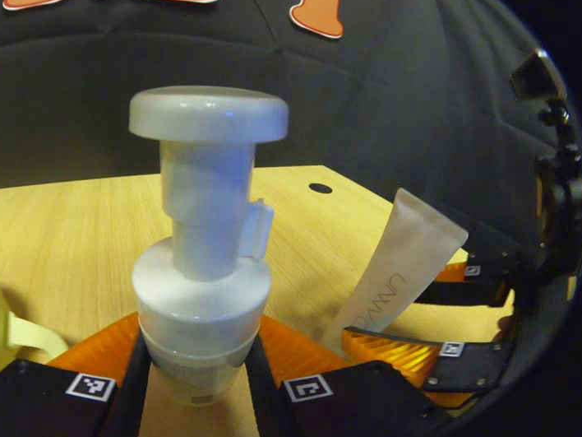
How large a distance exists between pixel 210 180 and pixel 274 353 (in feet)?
0.29

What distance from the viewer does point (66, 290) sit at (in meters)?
0.19

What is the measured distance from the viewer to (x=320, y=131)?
0.68m

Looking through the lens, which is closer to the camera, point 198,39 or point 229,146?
point 229,146

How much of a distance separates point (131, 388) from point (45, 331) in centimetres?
14.7

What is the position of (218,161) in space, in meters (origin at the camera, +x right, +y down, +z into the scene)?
(-0.017, -0.016, 0.060)

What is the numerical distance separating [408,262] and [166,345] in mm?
142

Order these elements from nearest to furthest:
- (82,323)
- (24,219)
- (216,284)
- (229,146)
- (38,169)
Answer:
(229,146) < (216,284) < (82,323) < (24,219) < (38,169)

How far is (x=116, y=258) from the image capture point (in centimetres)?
25.9

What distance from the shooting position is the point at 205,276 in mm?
79

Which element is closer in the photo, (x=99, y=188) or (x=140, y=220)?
(x=140, y=220)

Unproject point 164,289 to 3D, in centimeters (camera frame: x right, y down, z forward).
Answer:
(-3.9, 2.7, 7.5)

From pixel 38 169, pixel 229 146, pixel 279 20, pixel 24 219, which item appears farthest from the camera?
pixel 279 20

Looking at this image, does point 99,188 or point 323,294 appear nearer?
point 323,294

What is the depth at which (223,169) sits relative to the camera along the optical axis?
62mm

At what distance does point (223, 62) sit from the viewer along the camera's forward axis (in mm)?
406

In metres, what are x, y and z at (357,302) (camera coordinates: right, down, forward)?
(0.054, 0.069, 0.186)

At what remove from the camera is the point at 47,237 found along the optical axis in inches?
9.61

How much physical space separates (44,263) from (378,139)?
0.96 metres

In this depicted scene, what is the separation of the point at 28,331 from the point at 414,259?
0.917ft

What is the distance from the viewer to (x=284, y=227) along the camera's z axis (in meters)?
0.41

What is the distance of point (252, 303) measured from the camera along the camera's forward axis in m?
0.08

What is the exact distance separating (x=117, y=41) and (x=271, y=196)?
43.4 cm
